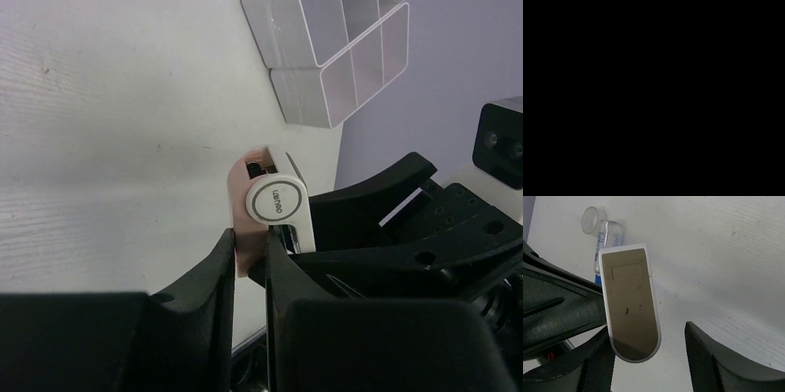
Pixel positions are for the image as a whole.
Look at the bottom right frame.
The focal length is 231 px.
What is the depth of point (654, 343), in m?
0.119
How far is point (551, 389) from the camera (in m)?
0.054
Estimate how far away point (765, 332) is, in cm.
23.7
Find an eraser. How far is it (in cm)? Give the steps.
Location: (632, 302)
Edge pixels: (621, 246), (639, 362)
Span in the image = sqrt((639 - 621)^2 + (362 - 246)^2) = 117 px
True span: about 6.4 cm
Distance from the camera = focal length * true span / span in the image = 231 * 6.4 / 117 = 12.6 cm
